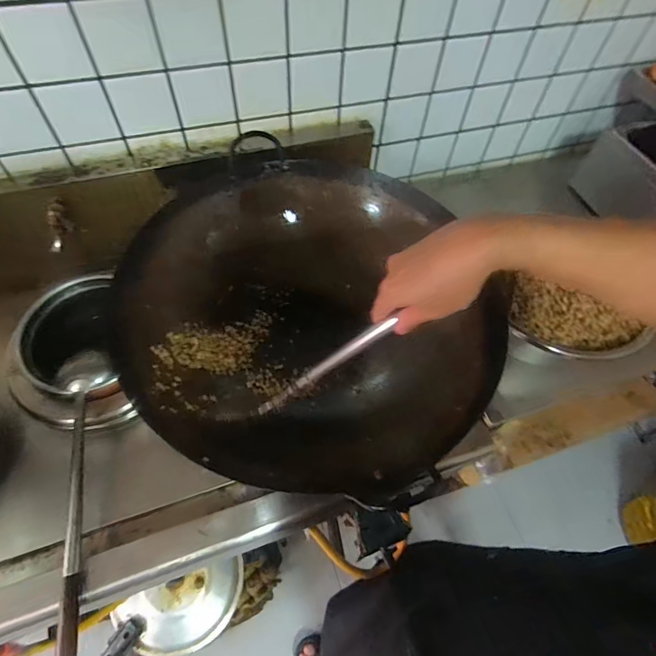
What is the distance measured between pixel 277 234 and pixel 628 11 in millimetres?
808

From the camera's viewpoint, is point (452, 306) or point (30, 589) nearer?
point (452, 306)

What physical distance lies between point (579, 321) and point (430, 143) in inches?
20.74

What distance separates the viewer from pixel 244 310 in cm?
76.9

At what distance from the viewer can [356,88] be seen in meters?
0.764

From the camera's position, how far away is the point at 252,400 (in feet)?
2.132

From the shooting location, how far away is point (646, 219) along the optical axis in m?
0.847

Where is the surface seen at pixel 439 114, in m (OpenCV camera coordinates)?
(0.239, -0.457, 0.874)

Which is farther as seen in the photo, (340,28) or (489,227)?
(340,28)

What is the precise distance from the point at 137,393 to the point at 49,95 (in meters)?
0.482

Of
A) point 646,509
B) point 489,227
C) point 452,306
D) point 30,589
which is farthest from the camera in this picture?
point 646,509

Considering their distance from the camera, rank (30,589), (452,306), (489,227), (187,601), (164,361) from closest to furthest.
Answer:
(489,227) < (452,306) < (164,361) < (30,589) < (187,601)

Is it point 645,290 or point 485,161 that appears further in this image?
point 485,161

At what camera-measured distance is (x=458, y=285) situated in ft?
0.970

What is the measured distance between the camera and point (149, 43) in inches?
23.98

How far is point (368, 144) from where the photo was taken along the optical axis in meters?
0.802

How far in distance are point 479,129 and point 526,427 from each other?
2.945ft

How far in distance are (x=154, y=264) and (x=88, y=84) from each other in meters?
0.282

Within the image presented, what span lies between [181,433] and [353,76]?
0.672 m

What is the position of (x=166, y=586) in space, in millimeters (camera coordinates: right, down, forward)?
(-379, 607, 961)

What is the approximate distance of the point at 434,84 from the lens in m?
0.808

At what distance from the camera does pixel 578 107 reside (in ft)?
3.124

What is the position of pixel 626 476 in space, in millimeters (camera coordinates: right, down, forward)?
(987, 492, 1354)
